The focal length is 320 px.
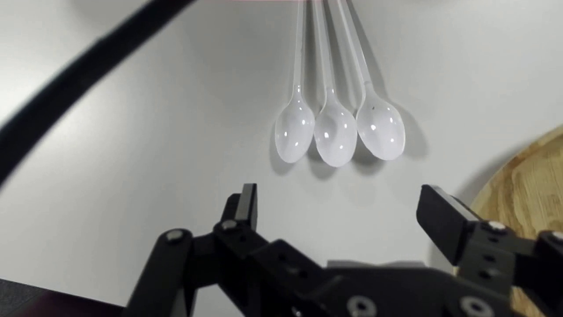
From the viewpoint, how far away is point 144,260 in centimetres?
34.9

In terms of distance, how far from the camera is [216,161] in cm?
31.7

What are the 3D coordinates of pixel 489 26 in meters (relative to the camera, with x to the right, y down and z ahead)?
(0.166, -0.107, 0.259)

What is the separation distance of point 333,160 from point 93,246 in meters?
0.282

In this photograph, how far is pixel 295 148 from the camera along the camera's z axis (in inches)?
11.56

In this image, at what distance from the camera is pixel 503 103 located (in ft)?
0.867

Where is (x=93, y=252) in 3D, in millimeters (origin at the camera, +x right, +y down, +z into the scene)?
(-211, 103, 359)

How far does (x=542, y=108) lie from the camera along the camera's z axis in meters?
0.260

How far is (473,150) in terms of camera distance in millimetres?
273

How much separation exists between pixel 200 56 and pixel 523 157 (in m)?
0.290

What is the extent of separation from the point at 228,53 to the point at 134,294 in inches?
10.09

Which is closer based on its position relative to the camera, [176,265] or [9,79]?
[176,265]

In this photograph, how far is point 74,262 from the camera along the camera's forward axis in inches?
14.39

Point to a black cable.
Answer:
(79, 79)

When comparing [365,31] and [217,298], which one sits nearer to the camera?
[365,31]

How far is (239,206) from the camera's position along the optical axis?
13.1 cm

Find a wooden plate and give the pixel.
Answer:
(539, 185)

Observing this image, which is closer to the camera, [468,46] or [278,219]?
[468,46]

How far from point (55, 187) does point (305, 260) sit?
1.215ft
